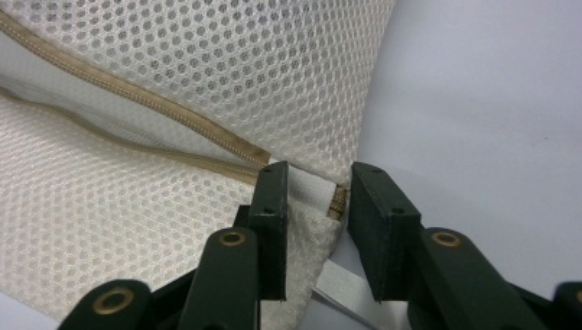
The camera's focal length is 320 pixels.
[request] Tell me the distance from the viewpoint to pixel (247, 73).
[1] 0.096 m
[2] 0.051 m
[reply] [1]
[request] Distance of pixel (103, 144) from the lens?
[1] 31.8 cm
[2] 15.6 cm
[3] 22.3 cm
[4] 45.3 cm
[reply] [2]
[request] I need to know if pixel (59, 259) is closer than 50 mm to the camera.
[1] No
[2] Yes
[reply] [1]
